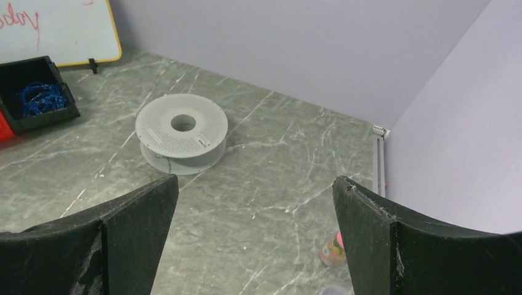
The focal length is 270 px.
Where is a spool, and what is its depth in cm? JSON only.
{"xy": [181, 122], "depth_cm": 62.9}
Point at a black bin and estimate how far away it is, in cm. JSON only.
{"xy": [35, 70], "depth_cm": 63.9}
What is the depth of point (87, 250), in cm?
7.2
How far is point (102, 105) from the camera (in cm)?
68.0
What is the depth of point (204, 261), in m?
0.486
